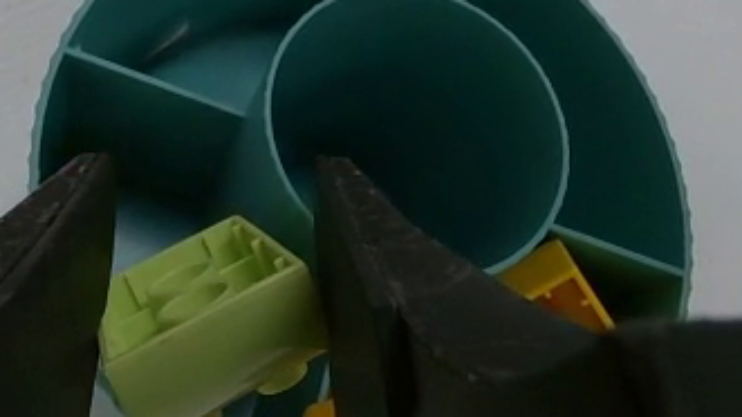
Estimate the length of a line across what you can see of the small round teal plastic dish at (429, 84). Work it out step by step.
Real span ≈ 14.4 cm
Edge pixels: (55, 60), (662, 120)
Apparent span = √((662 − 55)² + (120 − 60)²) = 610 px
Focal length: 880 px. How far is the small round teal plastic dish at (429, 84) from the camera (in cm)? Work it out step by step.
Depth = focal length × real span / apparent span = 880 × 14.4 / 610 = 20.8 cm
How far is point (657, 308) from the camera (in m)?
0.193
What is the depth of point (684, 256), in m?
0.195
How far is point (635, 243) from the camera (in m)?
0.209
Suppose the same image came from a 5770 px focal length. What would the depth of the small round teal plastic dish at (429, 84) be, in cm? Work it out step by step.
Depth = focal length × real span / apparent span = 5770 × 14.4 / 610 = 136.2 cm
